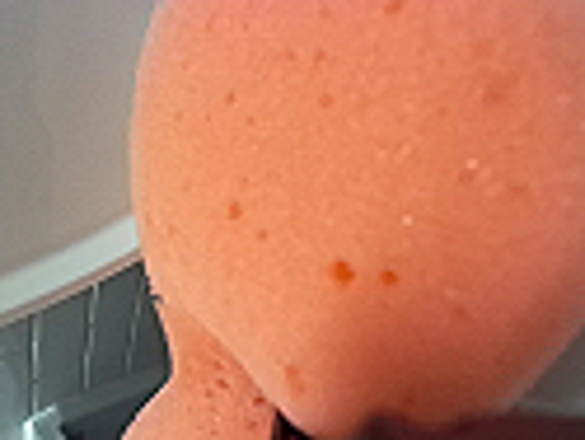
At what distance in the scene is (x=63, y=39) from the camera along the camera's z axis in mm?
146

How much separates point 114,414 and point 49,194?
68.6 centimetres

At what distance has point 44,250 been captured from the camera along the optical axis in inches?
6.34

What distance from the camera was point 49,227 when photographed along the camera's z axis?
161mm

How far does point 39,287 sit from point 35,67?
3.38 inches

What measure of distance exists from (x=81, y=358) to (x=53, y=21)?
618 millimetres

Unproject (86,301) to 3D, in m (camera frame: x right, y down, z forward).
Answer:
(-0.303, 0.121, 0.573)

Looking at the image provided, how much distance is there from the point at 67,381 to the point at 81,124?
24.42 inches

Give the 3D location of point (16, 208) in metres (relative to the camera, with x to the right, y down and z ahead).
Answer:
(-0.110, -0.005, 0.153)

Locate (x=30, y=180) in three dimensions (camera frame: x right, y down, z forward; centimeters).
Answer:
(-10.5, -1.6, 15.3)

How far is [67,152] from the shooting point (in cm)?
15.8

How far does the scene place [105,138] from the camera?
0.163 meters

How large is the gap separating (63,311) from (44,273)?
1.508 ft

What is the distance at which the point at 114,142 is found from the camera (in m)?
0.166

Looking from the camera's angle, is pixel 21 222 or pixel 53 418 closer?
pixel 21 222

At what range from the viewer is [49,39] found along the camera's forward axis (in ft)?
0.472

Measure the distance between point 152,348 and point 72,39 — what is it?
2.326 feet

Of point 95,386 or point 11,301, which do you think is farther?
point 95,386

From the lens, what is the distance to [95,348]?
63.5cm

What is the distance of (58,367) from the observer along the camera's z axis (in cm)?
59.2

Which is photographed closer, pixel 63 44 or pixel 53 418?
pixel 63 44
